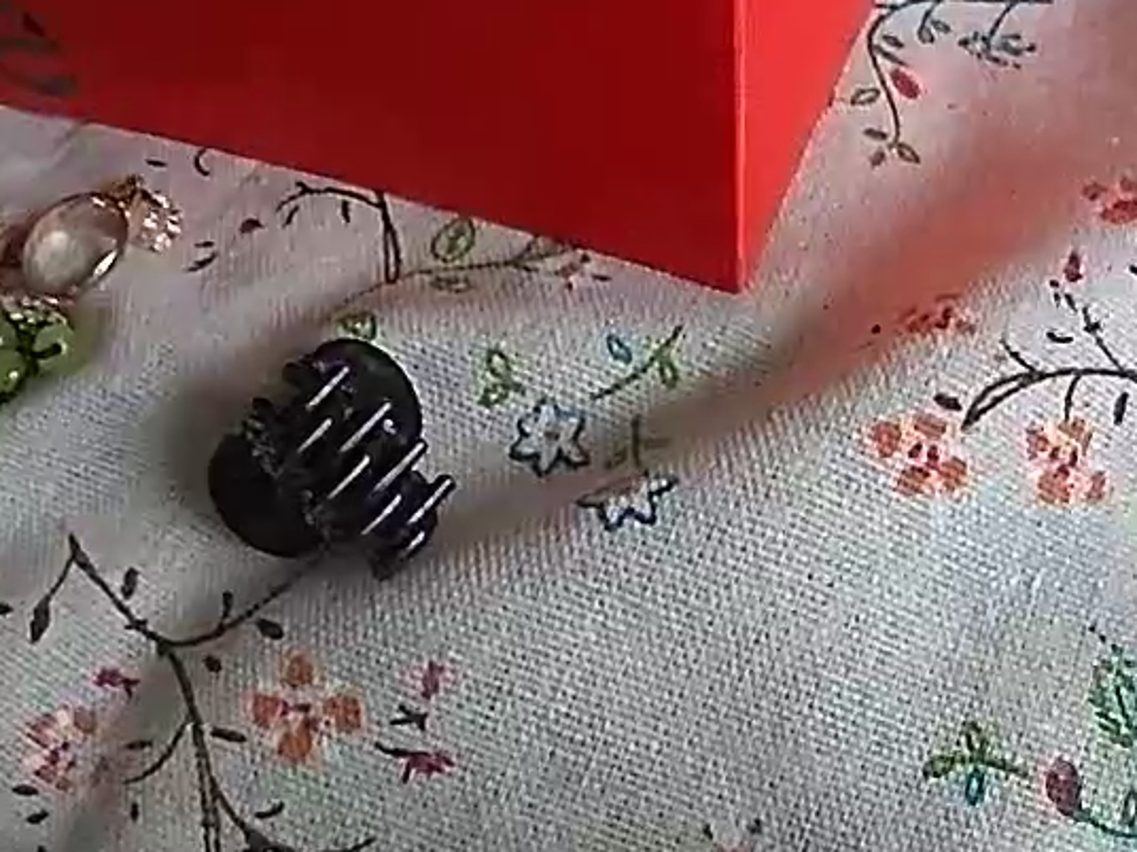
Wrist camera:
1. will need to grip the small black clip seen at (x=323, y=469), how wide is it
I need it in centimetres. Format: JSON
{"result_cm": 2.3}
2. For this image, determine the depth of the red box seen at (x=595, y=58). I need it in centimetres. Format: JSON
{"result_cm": 12.3}
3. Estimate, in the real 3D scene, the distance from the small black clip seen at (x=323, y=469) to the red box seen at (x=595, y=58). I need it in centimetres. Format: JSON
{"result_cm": 5.0}
